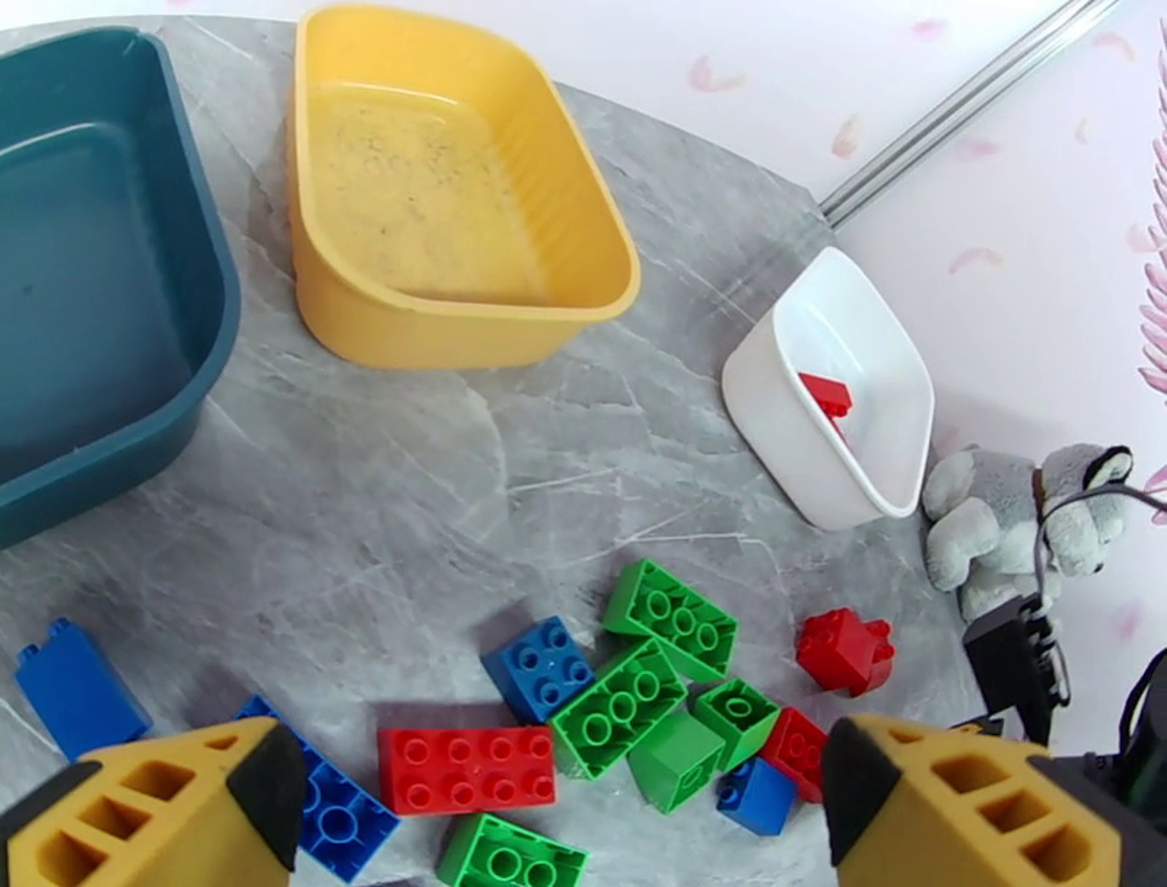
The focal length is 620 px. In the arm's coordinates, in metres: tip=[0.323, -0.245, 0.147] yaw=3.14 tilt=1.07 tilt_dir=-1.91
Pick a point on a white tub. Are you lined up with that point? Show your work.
White tub: at (773, 423)
Where the gripper would land if lowered vertically: (374, 748)
Gap right in the picture ≈ 0.209 m
Gap up in the picture ≈ 0.184 m
Picture right, in the arm's axes = (cos(yaw), sin(yaw)) = (cos(3.14), sin(3.14)) = (-1.000, 0.002)
Picture up, in the arm's axes = (-sin(yaw), cos(yaw)) = (-0.002, -1.000)
Move = gap right × picture right + gap up × picture up = 0.209 × (-1.000, 0.002) + 0.184 × (-0.002, -1.000) = (-0.209, -0.184) m
New position = tip + move = (0.323, -0.245) + (-0.209, -0.184) = (0.114, -0.429) m
Length of the move = √((-0.209)² + (-0.184)²) = 0.278 m
Lined up (within 0.02 m)? 0.278 ≥ 0.02, so no
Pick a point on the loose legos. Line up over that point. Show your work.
Loose legos: at (642, 702)
Where the gripper would land if lowered vertically: (374, 748)
Gap right in the picture ≈ 0.111 m
Gap up in the picture ≈ 0.024 m
Picture right, in the arm's axes = (cos(yaw), sin(yaw)) = (cos(3.14), sin(3.14)) = (-1.000, 0.002)
Picture up, in the arm's axes = (-sin(yaw), cos(yaw)) = (-0.002, -1.000)
Move = gap right × picture right + gap up × picture up = 0.111 × (-1.000, 0.002) + 0.024 × (-0.002, -1.000) = (-0.111, -0.024) m
New position = tip + move = (0.323, -0.245) + (-0.111, -0.024) = (0.212, -0.269) m
Length of the move = √((-0.111)² + (-0.024)²) = 0.114 m
Lined up before moving (within 0.02 m)? 0.114 ≥ 0.02, so no
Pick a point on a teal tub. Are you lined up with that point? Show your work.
Teal tub: at (86, 293)
Where the gripper would land if lowered vertically: (374, 748)
Gap right in the picture ≈ -0.160 m
Gap up in the picture ≈ 0.153 m
Picture right, in the arm's axes = (cos(yaw), sin(yaw)) = (cos(3.14), sin(3.14)) = (-1.000, 0.002)
Picture up, in the arm's axes = (-sin(yaw), cos(yaw)) = (-0.002, -1.000)
Move = gap right × picture right + gap up × picture up = -0.160 × (-1.000, 0.002) + 0.153 × (-0.002, -1.000) = (0.160, -0.153) m
New position = tip + move = (0.323, -0.245) + (0.160, -0.153) = (0.483, -0.398) m
Length of the move = √(0.160² + (-0.153)²) = 0.221 m
Lined up (within 0.02 m)? 0.221 ≥ 0.02, so no
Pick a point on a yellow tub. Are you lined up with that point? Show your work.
Yellow tub: at (454, 191)
Where the gripper would land if lowered vertically: (374, 748)
Gap right in the picture ≈ 0.004 m
Gap up in the picture ≈ 0.293 m
Picture right, in the arm's axes = (cos(yaw), sin(yaw)) = (cos(3.14), sin(3.14)) = (-1.000, 0.002)
Picture up, in the arm's axes = (-sin(yaw), cos(yaw)) = (-0.002, -1.000)
Move = gap right × picture right + gap up × picture up = 0.004 × (-1.000, 0.002) + 0.293 × (-0.002, -1.000) = (-0.005, -0.293) m
New position = tip + move = (0.323, -0.245) + (-0.005, -0.293) = (0.318, -0.538) m
Length of the move = √((-0.005)² + (-0.293)²) = 0.293 m
Lined up (within 0.02 m)? 0.293 ≥ 0.02, so no
